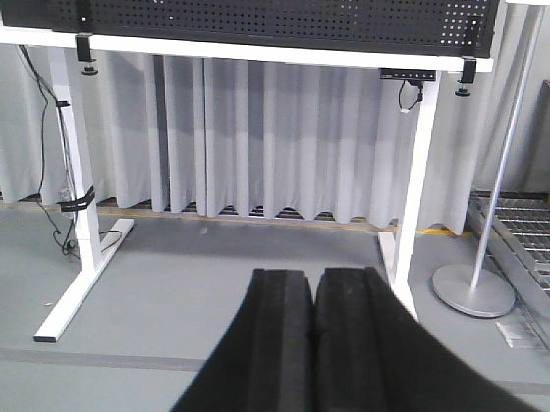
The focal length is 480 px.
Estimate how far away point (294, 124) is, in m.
1.902
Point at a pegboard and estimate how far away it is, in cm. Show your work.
Pixel: (394, 3)
Edges: (51, 6), (496, 6)
Apparent size = 496 - 51 = 445 px
Actual size: about 97.9 cm
Distance = focal length * actual size / apparent size = 480 * 97.9 / 445 = 105.6 cm
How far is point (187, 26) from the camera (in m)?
1.081
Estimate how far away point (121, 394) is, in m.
1.201
